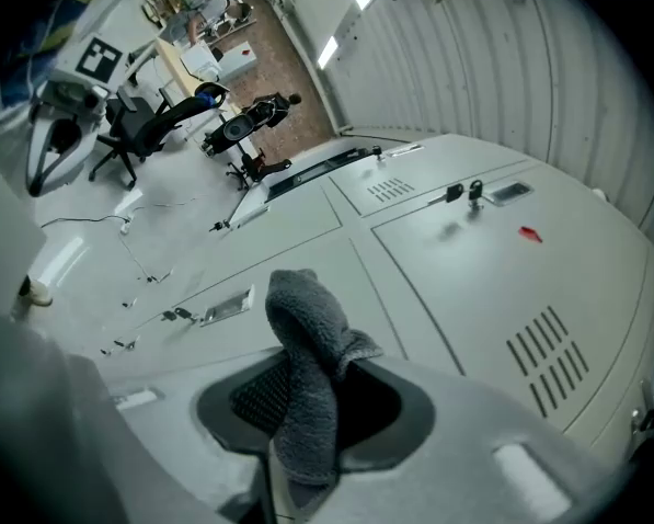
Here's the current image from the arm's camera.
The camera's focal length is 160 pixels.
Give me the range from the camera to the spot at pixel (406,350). 104 millimeters
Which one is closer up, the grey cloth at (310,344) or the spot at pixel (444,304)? the grey cloth at (310,344)
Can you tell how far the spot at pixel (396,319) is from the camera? 122 millimeters
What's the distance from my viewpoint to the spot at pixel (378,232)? 199 millimeters
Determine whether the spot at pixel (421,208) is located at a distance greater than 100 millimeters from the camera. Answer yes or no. yes
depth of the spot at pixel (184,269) 414 millimeters
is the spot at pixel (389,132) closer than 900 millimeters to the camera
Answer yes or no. no
